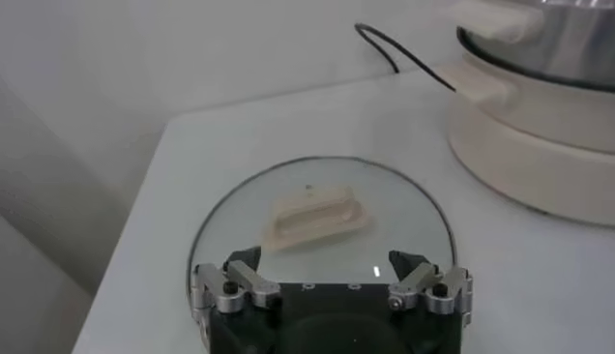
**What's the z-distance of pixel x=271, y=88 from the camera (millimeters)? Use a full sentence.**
From where the picture was taken, pixel x=271, y=88 is about 612 millimeters away.

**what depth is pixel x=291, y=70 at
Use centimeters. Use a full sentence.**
In this image, the depth of pixel x=291, y=70 is roughly 59.5 centimeters.

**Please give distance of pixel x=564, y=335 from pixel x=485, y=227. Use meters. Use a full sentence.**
The real-world distance between pixel x=564, y=335 and pixel x=485, y=227 is approximately 0.113 meters.

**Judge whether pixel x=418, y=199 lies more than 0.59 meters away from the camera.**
Nope.

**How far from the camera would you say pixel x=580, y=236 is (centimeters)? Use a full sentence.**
In this image, the depth of pixel x=580, y=236 is roughly 31.3 centimeters.

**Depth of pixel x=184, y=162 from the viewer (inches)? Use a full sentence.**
Pixel x=184, y=162 sits 19.7 inches from the camera.

